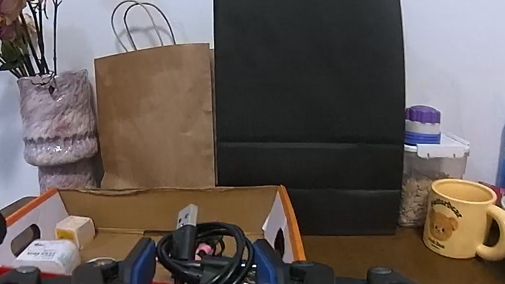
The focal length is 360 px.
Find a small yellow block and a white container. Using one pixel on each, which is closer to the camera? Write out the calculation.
Small yellow block: pixel (76, 230), depth ≈ 44.8 cm
White container: pixel (47, 255), depth ≈ 35.1 cm
Depths: 35.1 < 44.8
Closer to the camera: white container
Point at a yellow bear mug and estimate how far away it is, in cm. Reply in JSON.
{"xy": [459, 219], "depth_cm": 34.7}
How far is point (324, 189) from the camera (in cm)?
46.0
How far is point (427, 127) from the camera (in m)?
0.417
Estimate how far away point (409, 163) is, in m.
0.437
